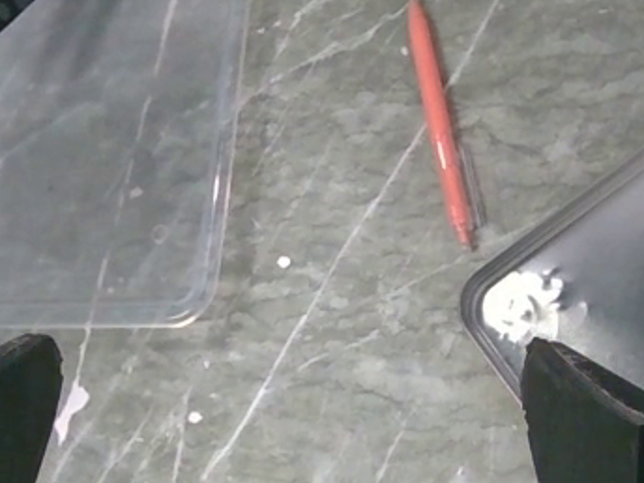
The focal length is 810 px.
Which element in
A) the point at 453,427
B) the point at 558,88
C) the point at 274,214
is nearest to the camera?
the point at 453,427

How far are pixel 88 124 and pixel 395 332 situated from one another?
9.81 inches

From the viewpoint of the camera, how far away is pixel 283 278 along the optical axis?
0.431m

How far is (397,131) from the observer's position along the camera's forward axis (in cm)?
42.9

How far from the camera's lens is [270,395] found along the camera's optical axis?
415mm

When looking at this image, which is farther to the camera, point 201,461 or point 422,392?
point 201,461

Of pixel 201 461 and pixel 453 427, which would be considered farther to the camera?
pixel 201 461

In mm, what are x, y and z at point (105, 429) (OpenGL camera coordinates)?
(-120, -104, -448)

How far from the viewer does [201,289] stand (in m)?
0.449

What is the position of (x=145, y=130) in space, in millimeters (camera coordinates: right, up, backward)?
(-108, 68, -497)

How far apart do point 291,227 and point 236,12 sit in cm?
14.7

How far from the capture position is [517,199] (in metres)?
0.393

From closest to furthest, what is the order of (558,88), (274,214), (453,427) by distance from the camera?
1. (453,427)
2. (558,88)
3. (274,214)

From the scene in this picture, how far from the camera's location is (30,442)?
0.445 ft

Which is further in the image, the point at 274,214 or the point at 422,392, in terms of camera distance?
the point at 274,214

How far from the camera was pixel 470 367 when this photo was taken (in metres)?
0.379

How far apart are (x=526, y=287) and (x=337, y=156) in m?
0.125

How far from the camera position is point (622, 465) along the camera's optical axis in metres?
0.099

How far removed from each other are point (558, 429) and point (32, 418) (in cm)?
8.7

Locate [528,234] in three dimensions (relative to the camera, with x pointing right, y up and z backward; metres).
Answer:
(0.098, 0.003, -0.385)

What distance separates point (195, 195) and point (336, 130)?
91mm

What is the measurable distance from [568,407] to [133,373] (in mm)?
363

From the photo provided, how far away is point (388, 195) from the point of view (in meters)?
0.421
